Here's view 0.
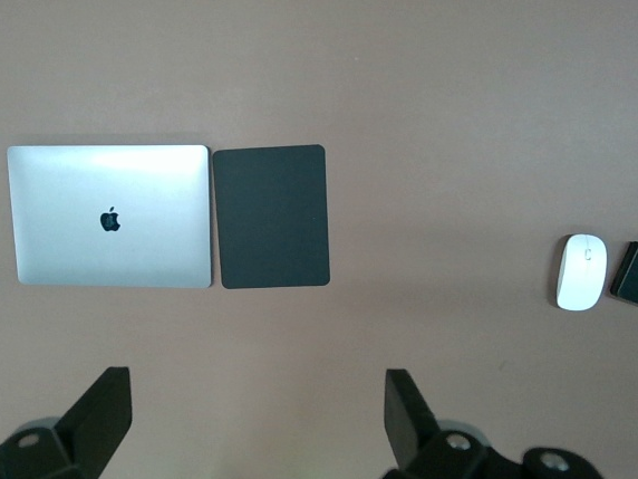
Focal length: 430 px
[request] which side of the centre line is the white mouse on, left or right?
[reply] right
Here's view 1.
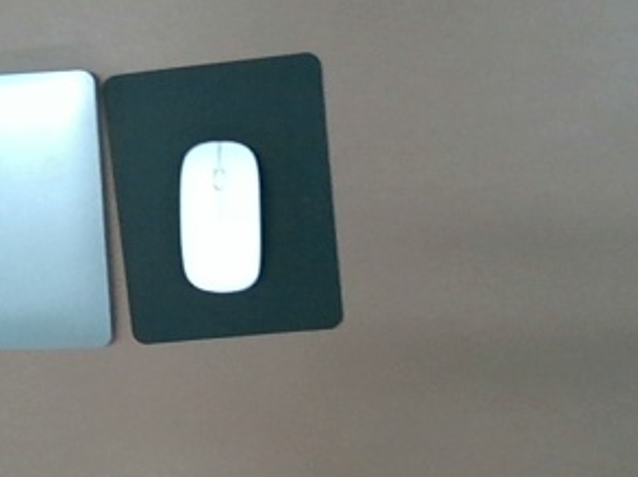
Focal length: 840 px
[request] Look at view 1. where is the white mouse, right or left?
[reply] left
